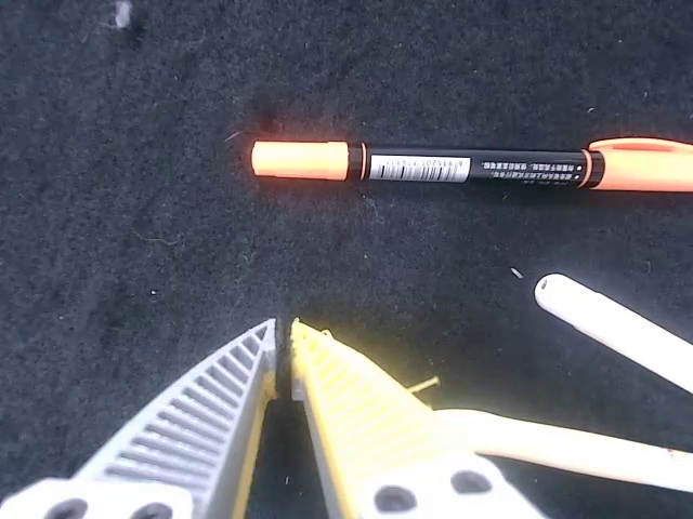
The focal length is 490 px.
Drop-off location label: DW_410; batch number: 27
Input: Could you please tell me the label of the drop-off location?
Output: DW_410
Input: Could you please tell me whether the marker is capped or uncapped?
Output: The marker is capped.
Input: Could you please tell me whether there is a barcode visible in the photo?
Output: Yes, there is.
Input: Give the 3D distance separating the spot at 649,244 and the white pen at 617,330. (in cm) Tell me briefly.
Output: Approximately 3.2 centimeters.
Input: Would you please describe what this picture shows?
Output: A gripper with ridged fingers reaches over a dark, fuzzy surface where an orange-and-black marker and two pale, stick-like objects are lying.
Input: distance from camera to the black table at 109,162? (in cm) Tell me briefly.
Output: Close to 15.7 centimeters.
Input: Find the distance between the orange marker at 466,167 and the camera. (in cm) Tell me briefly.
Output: The camera is 15.0 centimeters from the orange marker at 466,167.
